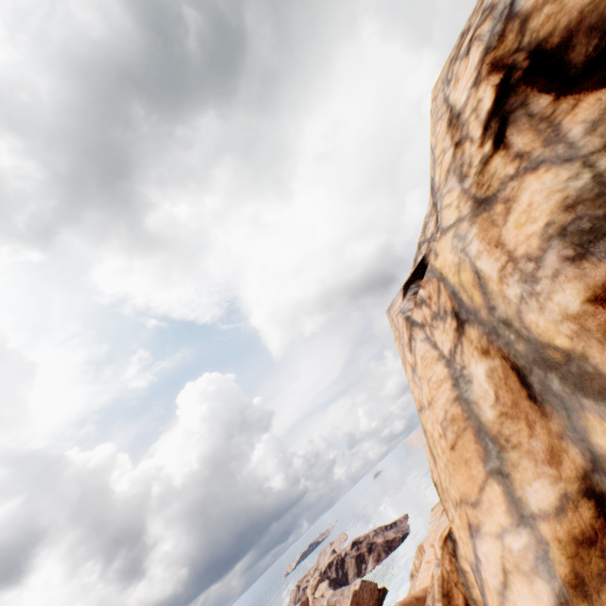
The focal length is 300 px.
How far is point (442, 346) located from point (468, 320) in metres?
0.82

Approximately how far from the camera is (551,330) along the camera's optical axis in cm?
229

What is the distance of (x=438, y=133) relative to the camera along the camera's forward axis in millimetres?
4734

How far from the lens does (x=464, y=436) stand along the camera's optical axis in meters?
3.47

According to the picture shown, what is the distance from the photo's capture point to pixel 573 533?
2.27 metres

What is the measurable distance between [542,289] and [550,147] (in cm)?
126

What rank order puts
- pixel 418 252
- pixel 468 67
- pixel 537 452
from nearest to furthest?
pixel 537 452 < pixel 468 67 < pixel 418 252

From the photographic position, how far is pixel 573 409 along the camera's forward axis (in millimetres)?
2273

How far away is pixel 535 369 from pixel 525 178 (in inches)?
65.1

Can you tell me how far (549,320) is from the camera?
7.47 ft

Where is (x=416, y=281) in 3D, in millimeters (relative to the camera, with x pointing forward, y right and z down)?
(7035, 2627, -495)

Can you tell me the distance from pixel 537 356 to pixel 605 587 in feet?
5.05

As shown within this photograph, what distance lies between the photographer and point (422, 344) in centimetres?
471

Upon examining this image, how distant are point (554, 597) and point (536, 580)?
143 mm

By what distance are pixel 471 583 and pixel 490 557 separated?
7.42m

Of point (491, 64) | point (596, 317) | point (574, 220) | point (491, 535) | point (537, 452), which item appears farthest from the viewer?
point (491, 64)

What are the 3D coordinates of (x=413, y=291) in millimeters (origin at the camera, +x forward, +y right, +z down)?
(6551, 2385, -256)

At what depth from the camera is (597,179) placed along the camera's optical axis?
7.18 feet

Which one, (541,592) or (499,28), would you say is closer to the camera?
(541,592)

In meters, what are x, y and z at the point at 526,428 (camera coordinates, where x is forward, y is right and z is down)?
(2.80, 2.07, 1.16)

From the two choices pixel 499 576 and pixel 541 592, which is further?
pixel 499 576

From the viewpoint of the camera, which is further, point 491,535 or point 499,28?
point 499,28

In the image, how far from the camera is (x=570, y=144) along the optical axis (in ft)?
7.96
